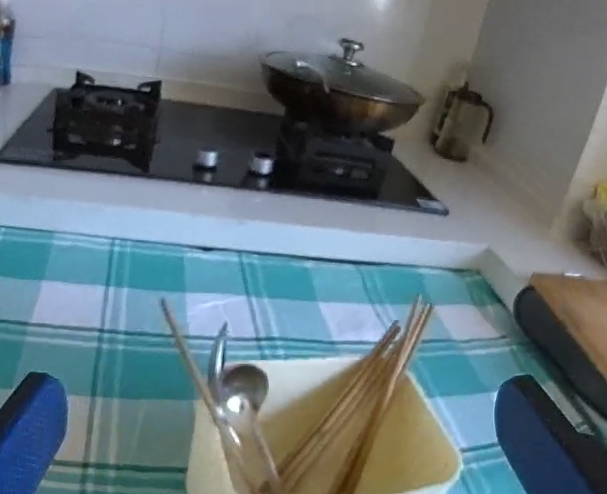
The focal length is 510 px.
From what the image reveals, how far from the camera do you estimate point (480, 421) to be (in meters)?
0.53

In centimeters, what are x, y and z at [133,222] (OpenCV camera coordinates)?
(-22.3, -3.2, 65.1)

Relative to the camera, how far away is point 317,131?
91.9 centimetres

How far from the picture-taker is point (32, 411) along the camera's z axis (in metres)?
0.09

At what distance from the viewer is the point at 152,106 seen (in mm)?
885

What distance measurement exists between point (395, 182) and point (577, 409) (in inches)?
20.90

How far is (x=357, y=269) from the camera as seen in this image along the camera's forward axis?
0.74 m

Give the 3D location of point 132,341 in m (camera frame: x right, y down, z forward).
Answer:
(-0.178, 0.100, 0.514)

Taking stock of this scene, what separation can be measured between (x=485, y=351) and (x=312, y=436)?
0.37m

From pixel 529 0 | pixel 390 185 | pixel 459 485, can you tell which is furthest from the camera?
pixel 529 0

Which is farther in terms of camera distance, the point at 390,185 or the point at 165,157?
the point at 390,185

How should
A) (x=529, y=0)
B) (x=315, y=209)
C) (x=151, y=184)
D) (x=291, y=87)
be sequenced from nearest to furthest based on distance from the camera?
(x=151, y=184), (x=315, y=209), (x=291, y=87), (x=529, y=0)

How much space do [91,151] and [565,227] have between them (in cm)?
89.5

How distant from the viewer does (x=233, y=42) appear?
3.624 feet

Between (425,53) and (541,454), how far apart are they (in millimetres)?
1271

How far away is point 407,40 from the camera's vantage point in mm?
1188

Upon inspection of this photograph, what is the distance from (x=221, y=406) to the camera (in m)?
0.33

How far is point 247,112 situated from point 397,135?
0.40 m

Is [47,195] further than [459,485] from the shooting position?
Yes

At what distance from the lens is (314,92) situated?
81.7 centimetres

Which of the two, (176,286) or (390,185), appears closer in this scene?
(176,286)

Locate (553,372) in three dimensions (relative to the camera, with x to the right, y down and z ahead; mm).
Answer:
(336, 170, 620)

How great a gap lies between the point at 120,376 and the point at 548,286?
57.9 cm
